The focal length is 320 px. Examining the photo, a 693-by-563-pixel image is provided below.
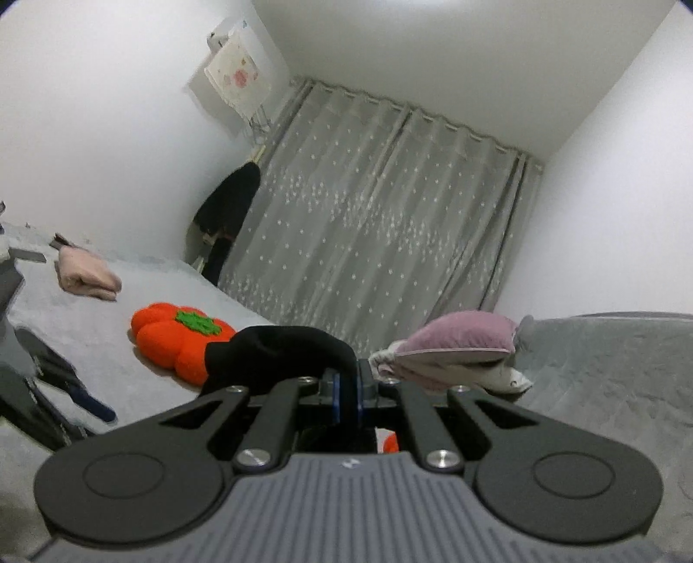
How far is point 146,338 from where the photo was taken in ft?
2.19

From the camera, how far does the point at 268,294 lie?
2813 mm

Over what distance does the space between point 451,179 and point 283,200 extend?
153.3 centimetres

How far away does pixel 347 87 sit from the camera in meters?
2.80

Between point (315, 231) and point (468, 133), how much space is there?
1.69m

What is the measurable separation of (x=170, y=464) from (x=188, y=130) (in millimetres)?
2766

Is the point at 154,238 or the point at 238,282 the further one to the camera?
the point at 238,282

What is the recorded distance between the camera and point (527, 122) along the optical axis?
206.5cm

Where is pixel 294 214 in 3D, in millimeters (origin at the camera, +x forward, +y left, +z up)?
(2833, 501, 669)

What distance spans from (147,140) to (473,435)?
2.56 meters

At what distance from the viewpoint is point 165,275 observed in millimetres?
1543

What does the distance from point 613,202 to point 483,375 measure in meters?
1.02

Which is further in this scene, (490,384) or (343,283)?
(343,283)

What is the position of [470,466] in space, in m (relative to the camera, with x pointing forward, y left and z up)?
(0.054, -0.024, -0.036)

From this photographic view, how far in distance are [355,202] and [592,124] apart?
204.1 cm

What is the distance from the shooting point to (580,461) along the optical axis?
0.05 metres

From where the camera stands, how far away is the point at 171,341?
2.291ft

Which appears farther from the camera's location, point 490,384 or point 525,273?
point 525,273

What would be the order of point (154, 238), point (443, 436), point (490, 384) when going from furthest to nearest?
point (154, 238)
point (490, 384)
point (443, 436)

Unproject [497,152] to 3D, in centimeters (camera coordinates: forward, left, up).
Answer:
(255.6, -135.3, 125.0)

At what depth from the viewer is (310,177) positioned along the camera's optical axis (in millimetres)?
2830

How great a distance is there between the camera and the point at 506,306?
222.4 cm

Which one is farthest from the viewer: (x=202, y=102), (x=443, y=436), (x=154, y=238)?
(x=154, y=238)
